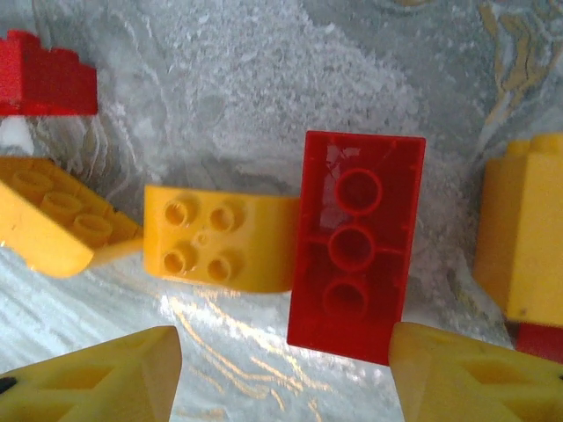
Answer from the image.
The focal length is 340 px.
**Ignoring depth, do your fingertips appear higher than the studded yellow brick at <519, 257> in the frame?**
no

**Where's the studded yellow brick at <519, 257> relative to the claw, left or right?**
right

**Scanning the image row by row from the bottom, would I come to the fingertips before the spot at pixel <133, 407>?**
no

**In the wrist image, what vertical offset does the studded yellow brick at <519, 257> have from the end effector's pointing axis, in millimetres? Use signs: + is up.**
+30

